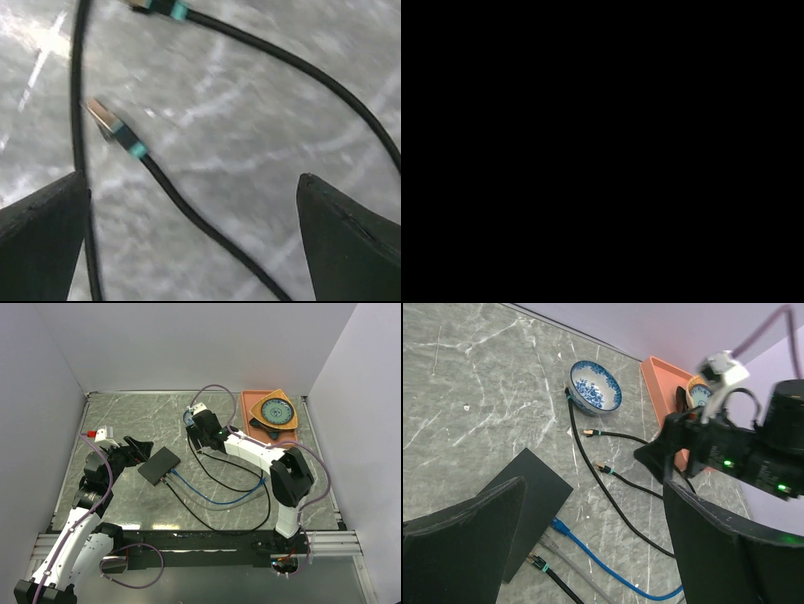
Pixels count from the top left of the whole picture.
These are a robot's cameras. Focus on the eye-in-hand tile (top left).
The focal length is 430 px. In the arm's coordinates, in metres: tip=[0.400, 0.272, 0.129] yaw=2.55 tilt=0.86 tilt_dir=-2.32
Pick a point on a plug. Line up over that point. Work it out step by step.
Plug: at (111, 125)
Going straight down, the gripper lands at: (168, 155)
Error right in the picture: about -0.034 m
Error up in the picture: about 0.018 m
Picture right, in the arm's axes = (cos(yaw), sin(yaw)) = (cos(2.55), sin(2.55)) = (-0.830, 0.558)
Picture up, in the arm's axes = (-sin(yaw), cos(yaw)) = (-0.558, -0.830)
Move = error right * picture right + error up * picture up = -0.034 * (-0.830, 0.558) + 0.018 * (-0.558, -0.830) = (0.018, -0.034) m
New position = tip + move = (0.400, 0.272) + (0.018, -0.034) = (0.418, 0.238) m
Length of the move = sqrt(0.018^2 + (-0.034)^2) = 0.038 m
Lined up before the move (within 0.02 m)? 0.038 >= 0.02, so no
